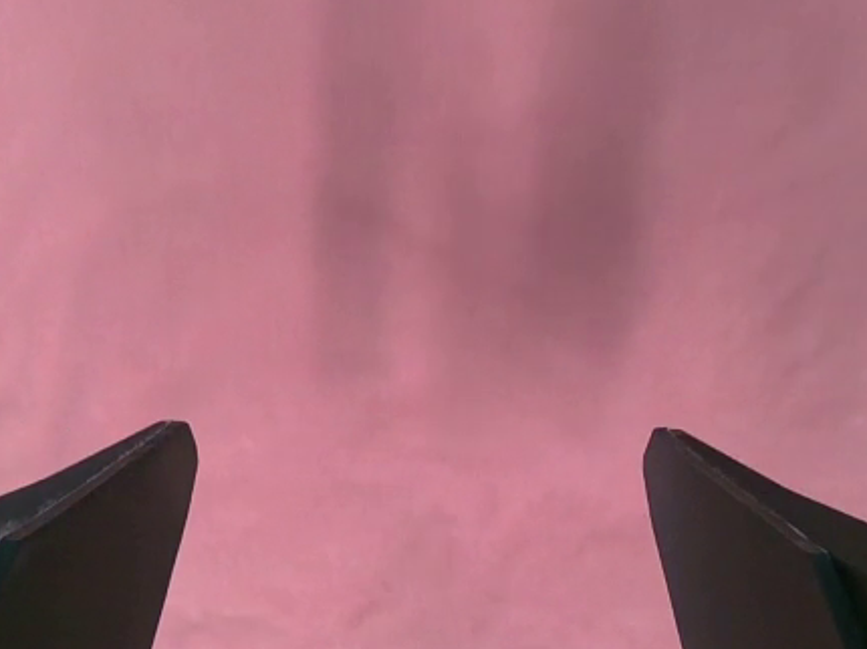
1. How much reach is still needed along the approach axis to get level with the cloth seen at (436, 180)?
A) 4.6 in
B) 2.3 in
A
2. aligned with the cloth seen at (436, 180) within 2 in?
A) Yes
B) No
A
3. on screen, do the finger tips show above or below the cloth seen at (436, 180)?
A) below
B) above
A
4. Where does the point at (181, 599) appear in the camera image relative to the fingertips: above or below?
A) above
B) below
B
